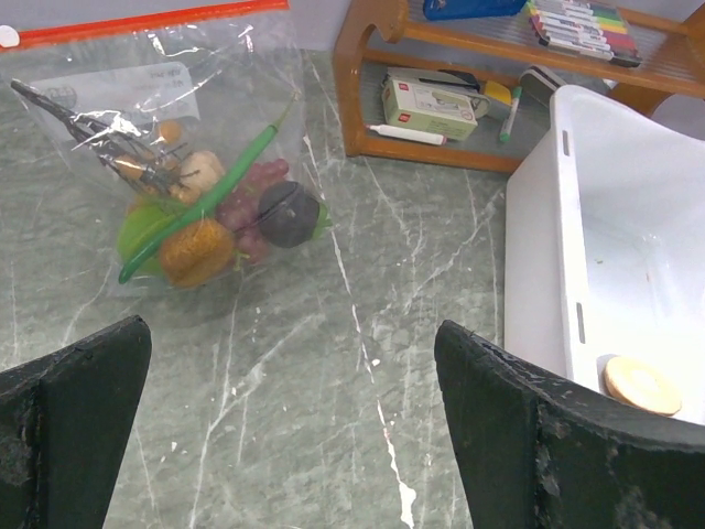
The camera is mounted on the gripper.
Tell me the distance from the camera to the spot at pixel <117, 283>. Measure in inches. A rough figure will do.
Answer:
17 inches
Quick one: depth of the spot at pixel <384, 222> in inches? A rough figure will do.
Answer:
22 inches
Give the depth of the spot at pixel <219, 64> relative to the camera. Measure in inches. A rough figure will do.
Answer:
18 inches
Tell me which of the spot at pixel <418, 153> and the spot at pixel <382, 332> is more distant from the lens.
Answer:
The spot at pixel <418, 153>
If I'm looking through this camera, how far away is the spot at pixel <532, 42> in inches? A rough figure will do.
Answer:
22 inches
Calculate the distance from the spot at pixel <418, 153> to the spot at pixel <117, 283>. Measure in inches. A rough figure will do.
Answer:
15 inches
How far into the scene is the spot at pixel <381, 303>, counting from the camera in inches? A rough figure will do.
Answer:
20 inches
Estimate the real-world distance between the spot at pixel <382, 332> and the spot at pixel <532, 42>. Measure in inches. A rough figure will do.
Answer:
15 inches
